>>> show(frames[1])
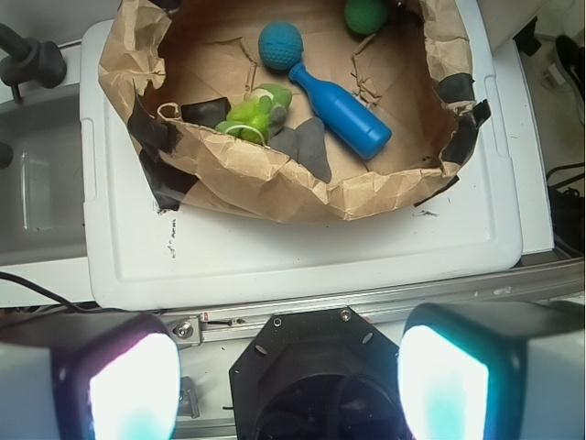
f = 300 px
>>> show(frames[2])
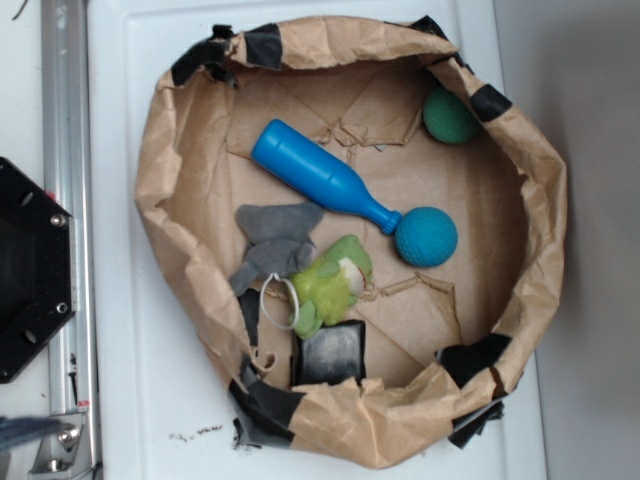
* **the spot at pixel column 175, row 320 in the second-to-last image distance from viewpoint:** 279 mm
